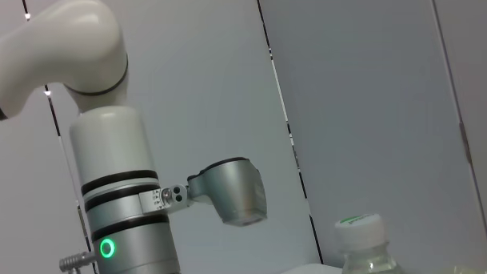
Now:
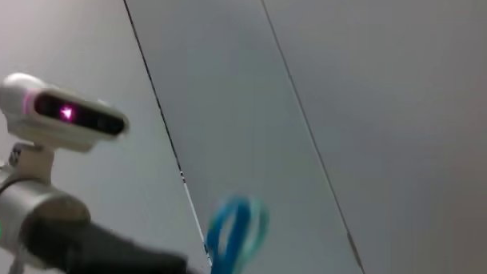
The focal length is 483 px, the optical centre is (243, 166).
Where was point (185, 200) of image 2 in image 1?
[270, 73]
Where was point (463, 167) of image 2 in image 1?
out of view
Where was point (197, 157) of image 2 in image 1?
[287, 23]
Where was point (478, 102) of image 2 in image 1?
out of view
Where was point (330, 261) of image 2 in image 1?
[431, 152]
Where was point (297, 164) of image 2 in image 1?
[407, 33]
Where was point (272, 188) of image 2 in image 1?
[371, 62]
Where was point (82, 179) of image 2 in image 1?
[162, 41]
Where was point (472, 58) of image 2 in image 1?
out of view
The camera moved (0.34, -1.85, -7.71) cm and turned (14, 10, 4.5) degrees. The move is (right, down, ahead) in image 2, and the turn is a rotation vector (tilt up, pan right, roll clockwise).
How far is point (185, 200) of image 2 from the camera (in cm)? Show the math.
Match in image 1: (270, 73)
Lens distortion: small
Corrected for the turn = (270, 73) rotated by (-14, -10, -4.5) degrees = (183, 194)
Parallax in y = 194 - 200 = -6 px, too small to triangulate
Estimated depth ~ 100.2 cm
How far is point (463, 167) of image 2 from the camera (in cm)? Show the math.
Match in image 1: out of view, so can't triangulate
Estimated depth ~ 52.1 cm
